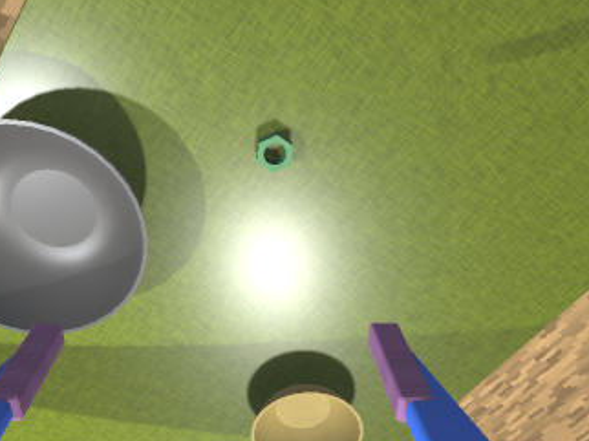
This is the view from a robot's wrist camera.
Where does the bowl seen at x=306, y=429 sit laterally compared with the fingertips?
71 mm right to line up with the bowl seen at x=306, y=429.

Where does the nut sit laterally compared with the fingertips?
34 mm right to line up with the nut.

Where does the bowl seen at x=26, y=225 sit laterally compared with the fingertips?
172 mm left to line up with the bowl seen at x=26, y=225.

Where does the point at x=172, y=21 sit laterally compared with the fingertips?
43 mm left to line up with the point at x=172, y=21.

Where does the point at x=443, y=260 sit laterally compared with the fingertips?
179 mm right to line up with the point at x=443, y=260.

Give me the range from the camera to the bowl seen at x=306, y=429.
Its depth is about 443 mm.

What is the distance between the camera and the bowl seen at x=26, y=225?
The depth is 359 mm.

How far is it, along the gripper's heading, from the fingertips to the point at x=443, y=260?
Approximately 227 mm.

